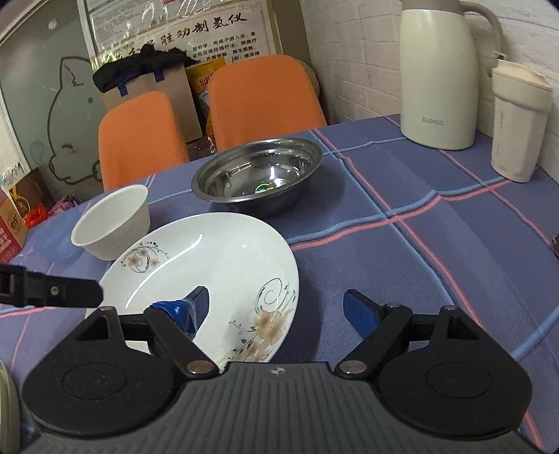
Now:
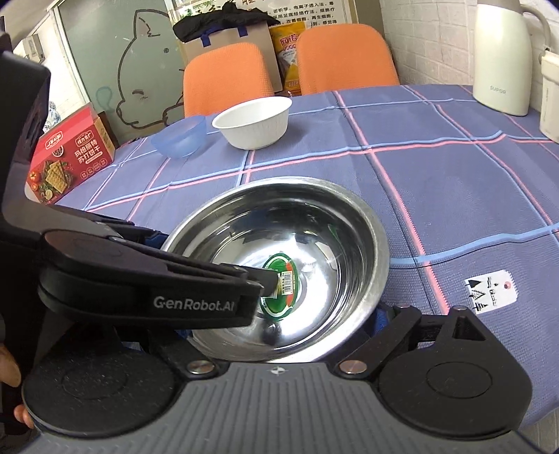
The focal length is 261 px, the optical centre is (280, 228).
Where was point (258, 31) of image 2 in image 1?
[175, 74]
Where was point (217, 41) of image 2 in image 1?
[134, 88]
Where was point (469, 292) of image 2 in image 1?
out of view
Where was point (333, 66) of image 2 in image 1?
[248, 107]
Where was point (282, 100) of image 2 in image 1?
[143, 191]
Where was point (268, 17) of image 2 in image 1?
[185, 57]
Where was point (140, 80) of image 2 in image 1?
[68, 133]
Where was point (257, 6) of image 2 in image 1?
[176, 46]
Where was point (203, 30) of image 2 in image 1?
[120, 77]
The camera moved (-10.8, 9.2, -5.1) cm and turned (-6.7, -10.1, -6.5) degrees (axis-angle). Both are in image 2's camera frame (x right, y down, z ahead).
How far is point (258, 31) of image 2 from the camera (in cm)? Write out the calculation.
In image 1: (175, 74)
Lens distortion: too large to triangulate
Depth ≈ 92.2 cm
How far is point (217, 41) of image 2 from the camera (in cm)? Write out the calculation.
In image 1: (134, 88)
Lens distortion: too large to triangulate
Depth ≈ 93.5 cm
